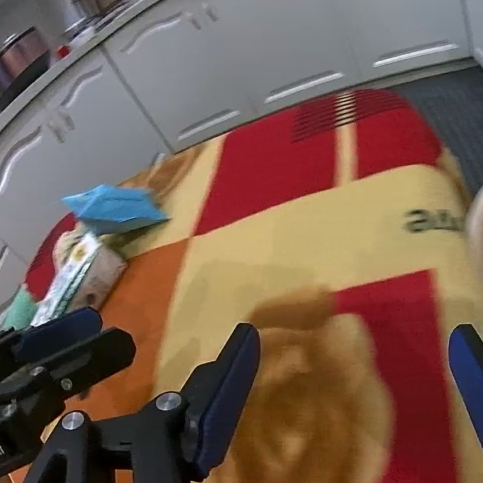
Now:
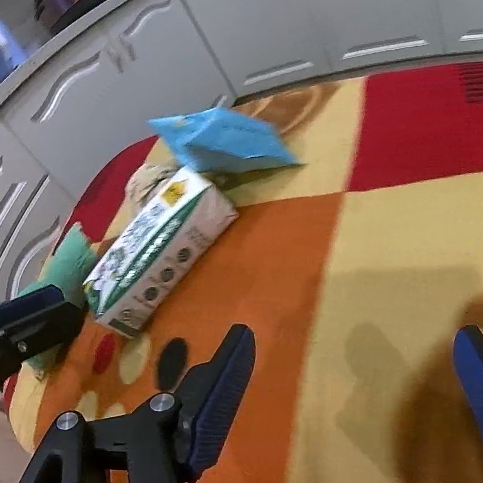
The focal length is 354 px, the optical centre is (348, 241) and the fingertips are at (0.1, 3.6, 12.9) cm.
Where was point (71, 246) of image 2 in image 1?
[21, 301]
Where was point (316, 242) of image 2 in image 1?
[169, 279]
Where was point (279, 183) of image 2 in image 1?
[153, 236]
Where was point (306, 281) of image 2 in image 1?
[160, 310]
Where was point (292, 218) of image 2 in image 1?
[158, 262]
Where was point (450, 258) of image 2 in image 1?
[254, 277]
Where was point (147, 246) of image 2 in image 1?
[64, 295]
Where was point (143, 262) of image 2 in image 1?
[62, 307]
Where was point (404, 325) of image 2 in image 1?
[216, 336]
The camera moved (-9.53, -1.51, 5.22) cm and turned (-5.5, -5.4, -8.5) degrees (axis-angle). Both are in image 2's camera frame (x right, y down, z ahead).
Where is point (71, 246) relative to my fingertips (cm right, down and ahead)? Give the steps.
Match in image 1: (21, 301)
Lens distortion: too large to triangulate
Depth by eye ~ 22.9 cm
Right of the camera ~ -23.1 cm
Down from the camera ~ 0.4 cm
From the fingertips = (right, down, depth) - fingertips = (-23.1, 0.4, 22.9) - (0.1, 3.6, 12.9) = (-23.2, -3.2, 10.0) cm
Would closing now pinch that exact spot? no
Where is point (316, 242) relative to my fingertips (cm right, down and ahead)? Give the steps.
Match in image 1: (169, 279)
Lens distortion: too large to triangulate
Depth by eye ~ 20.6 cm
Right of the camera = (x - centre x) * depth / focal length = (316 - 348) * 20.6 / 354 = -1.9 cm
Down from the camera = (y - centre y) * depth / focal length = (242 - 241) * 20.6 / 354 = 0.1 cm
From the fingertips = (right, down, depth) - fingertips = (-1.9, 0.1, 20.6) - (0.1, 3.6, 12.9) = (-2.0, -3.5, 7.7) cm
Would closing now pinch that exact spot? no
